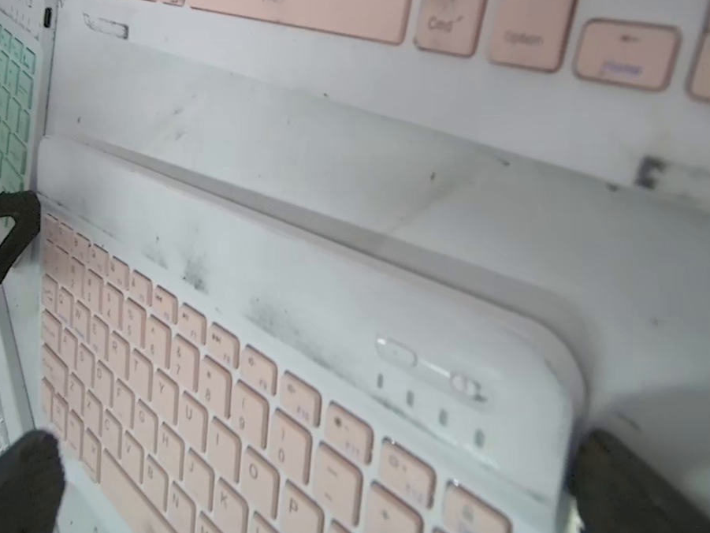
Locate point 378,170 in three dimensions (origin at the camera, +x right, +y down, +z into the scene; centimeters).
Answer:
(0.5, -2.2, 12.3)

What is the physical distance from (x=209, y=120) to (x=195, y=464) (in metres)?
0.110

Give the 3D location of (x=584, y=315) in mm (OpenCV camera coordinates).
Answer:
(41, 7, 102)

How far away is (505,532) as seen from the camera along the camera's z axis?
11.9 centimetres

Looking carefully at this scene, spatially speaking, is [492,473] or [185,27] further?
[185,27]

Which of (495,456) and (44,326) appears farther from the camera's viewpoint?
(44,326)

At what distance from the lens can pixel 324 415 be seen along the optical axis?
0.478 feet

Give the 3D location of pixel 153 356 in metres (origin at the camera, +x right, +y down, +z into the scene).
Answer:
(-0.076, 0.030, 0.199)

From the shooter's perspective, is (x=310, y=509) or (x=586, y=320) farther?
(x=310, y=509)

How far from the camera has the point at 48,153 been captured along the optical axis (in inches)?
9.18

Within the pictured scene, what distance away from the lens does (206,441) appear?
0.606 ft

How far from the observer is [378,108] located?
119mm

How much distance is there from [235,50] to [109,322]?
127 mm

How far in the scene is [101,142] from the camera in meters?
0.207

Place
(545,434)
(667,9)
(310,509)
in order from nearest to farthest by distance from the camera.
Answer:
(667,9)
(545,434)
(310,509)

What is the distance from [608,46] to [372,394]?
3.41 inches

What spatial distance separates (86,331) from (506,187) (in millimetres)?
201

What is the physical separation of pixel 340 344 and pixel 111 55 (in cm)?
14.2

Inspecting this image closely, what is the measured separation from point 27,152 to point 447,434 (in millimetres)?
242

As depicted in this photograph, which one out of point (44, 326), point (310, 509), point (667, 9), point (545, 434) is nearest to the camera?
point (667, 9)

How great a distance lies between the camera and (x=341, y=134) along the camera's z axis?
127mm

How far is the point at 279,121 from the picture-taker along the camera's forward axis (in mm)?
140

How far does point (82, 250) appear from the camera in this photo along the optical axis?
0.225 m
